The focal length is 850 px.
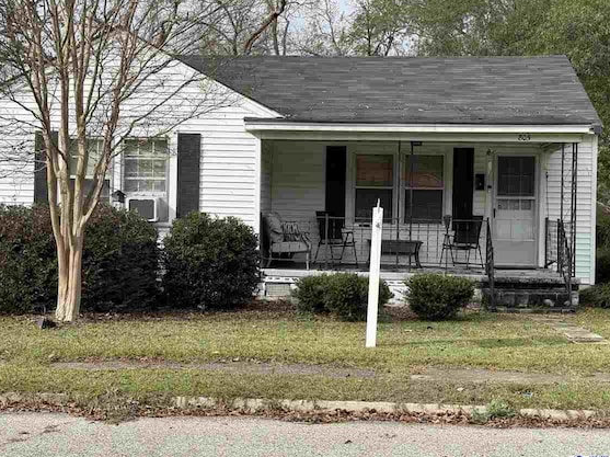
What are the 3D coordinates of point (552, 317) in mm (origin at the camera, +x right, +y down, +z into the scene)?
(3762, 1348, 13011)

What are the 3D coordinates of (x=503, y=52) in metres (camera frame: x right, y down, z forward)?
(6.56, -5.84, 28.17)

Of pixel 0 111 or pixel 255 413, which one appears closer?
pixel 255 413

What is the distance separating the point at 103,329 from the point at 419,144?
23.1 ft

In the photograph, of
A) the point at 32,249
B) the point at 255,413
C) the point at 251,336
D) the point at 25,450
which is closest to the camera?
the point at 25,450

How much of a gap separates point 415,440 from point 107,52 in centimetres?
795

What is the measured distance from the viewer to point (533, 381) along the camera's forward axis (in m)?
7.81

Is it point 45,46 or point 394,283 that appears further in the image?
point 394,283

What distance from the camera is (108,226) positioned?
41.7 feet

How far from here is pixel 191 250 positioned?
13.1m

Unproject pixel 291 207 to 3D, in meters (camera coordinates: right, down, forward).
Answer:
(-0.25, -0.40, 16.28)

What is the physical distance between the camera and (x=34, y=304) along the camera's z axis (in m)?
12.3

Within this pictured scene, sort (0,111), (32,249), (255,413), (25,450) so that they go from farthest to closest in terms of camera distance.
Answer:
(0,111)
(32,249)
(255,413)
(25,450)

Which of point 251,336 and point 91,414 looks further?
point 251,336

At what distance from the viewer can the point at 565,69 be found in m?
16.8

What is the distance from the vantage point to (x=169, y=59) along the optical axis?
12.1m

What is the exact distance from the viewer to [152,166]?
14947 millimetres

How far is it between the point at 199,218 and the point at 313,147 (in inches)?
142

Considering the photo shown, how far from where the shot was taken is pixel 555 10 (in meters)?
17.6

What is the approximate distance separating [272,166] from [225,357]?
7.95 m

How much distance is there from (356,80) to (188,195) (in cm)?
429

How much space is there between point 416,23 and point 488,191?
1748cm

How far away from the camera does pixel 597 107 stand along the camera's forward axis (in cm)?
1777
